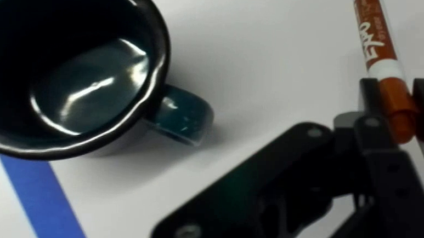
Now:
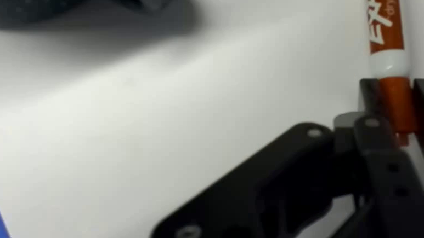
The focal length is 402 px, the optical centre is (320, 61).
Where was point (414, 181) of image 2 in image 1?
on the gripper
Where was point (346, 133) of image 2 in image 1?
on the gripper
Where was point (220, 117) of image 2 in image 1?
hidden
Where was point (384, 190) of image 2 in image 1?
on the gripper
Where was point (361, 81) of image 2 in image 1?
on the gripper
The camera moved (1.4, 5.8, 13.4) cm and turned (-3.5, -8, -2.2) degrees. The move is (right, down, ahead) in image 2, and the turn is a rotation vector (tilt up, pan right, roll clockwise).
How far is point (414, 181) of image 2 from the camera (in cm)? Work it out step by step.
In image 1: it moves with the camera, so can't triangulate
Depth by eye ≈ 9.2 cm
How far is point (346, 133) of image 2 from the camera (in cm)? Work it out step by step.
In image 1: it moves with the camera, so can't triangulate
Depth by eye ≈ 13.1 cm
